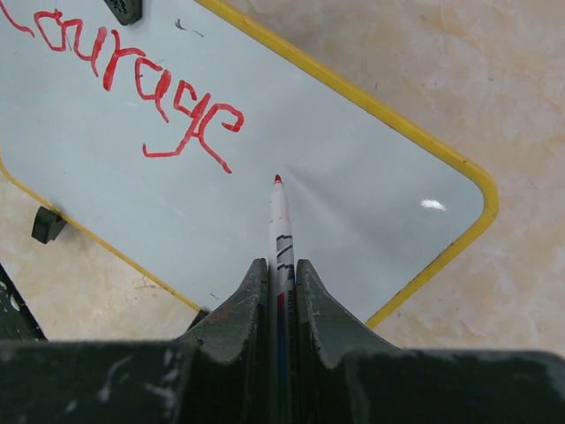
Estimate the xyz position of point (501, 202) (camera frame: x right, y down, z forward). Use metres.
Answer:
(0.201, -0.009, 0.340)

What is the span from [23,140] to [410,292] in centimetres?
27.9

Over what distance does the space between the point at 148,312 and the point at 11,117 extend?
0.579 feet

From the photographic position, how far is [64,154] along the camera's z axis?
0.869 ft

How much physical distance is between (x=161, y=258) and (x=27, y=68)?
147mm

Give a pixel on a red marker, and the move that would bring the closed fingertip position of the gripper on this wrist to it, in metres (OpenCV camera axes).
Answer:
[280,222], offset (-0.003, -0.017, 0.006)

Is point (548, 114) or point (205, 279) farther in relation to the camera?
point (548, 114)

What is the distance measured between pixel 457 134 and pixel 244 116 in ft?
0.784

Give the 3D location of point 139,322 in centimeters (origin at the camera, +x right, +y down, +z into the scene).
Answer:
(-12.0, 9.3, 32.5)

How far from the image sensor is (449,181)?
16.4cm

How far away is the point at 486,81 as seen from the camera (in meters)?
0.352

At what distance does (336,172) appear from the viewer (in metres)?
0.185

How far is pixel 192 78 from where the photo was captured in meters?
0.193

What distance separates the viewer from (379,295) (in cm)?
21.6

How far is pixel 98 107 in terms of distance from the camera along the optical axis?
0.229m

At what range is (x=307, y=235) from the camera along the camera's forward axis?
215mm

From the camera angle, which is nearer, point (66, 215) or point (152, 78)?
point (152, 78)
